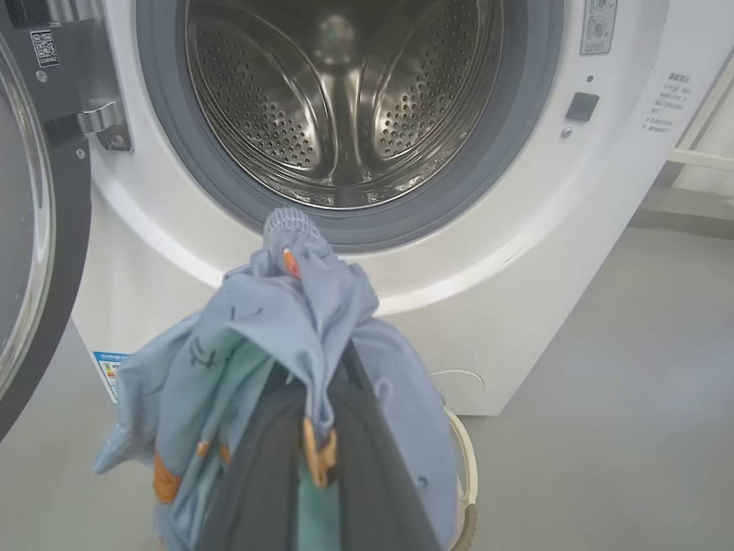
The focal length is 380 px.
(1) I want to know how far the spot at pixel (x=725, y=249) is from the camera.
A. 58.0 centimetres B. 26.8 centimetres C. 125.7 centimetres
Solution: C. 125.7 centimetres
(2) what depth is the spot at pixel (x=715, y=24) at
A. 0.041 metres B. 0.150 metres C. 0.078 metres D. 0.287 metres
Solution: D. 0.287 metres
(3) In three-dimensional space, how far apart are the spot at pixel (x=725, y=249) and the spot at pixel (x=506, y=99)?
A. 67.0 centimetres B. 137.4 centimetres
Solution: B. 137.4 centimetres
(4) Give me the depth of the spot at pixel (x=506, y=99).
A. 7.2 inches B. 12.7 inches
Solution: B. 12.7 inches
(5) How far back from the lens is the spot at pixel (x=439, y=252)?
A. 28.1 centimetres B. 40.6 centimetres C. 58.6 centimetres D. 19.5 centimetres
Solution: B. 40.6 centimetres
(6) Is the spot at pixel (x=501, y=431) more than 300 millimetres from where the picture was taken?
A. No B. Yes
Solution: B. Yes
